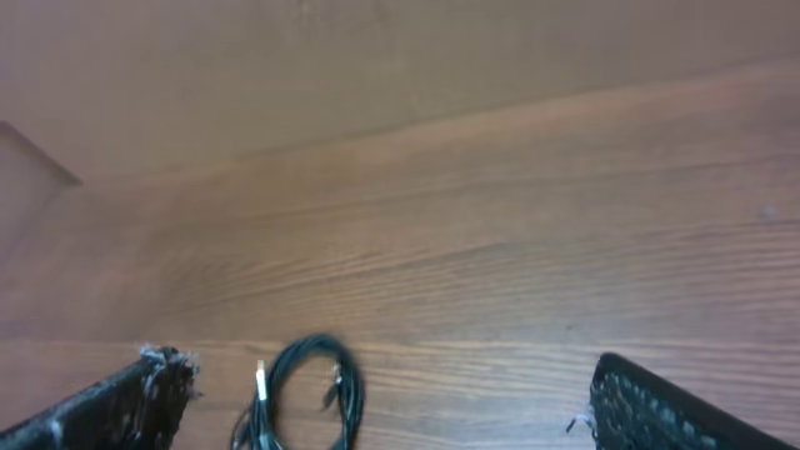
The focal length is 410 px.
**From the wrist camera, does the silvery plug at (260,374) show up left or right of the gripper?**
left

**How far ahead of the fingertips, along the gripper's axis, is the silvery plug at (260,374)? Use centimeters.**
about 27.4 centimetres

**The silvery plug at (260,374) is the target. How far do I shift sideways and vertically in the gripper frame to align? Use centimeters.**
15.6 centimetres to the left and 27.7 centimetres down

